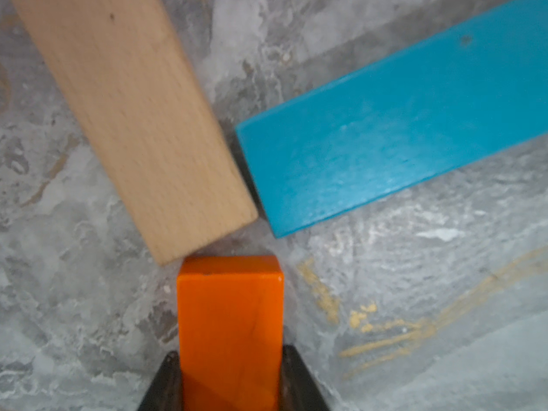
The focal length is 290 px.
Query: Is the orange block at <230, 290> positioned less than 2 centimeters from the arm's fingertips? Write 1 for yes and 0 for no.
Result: 0
